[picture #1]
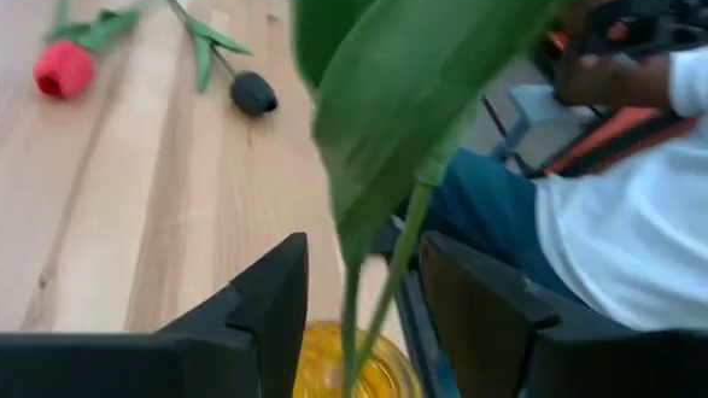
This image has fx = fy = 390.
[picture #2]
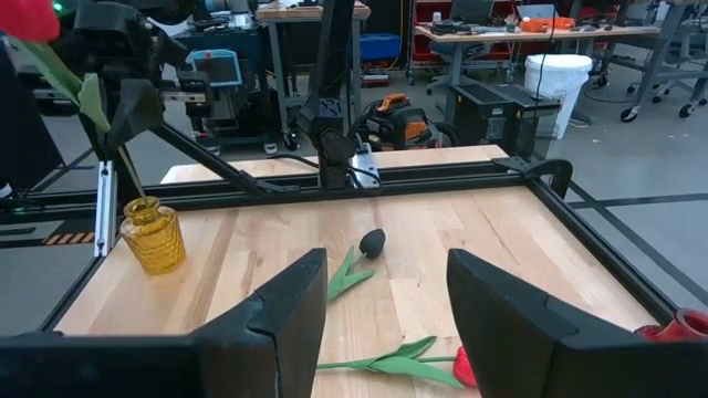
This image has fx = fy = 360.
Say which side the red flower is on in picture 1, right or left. left
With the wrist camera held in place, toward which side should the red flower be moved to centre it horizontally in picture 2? left
